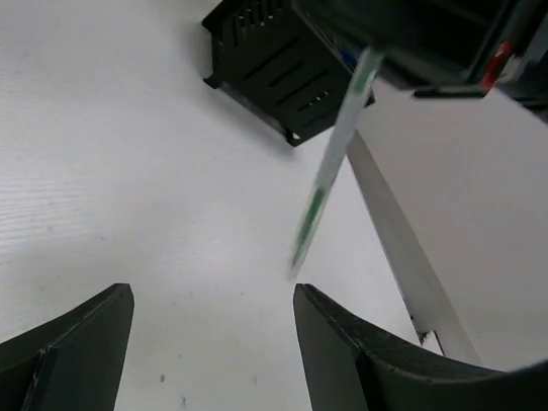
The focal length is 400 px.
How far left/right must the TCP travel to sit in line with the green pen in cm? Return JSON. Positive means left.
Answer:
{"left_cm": -6.7}
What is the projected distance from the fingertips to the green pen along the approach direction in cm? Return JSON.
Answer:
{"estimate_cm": 8.9}
